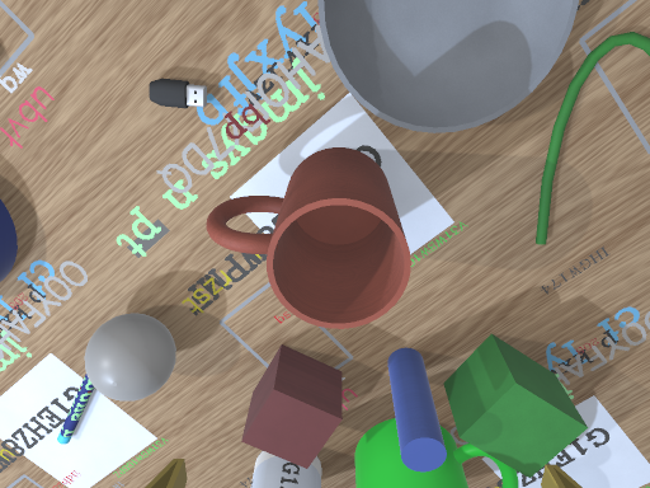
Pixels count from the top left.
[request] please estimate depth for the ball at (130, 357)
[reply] approx. 0.313 m
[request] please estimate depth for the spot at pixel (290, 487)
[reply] approx. 0.359 m
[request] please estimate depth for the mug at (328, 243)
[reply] approx. 0.330 m
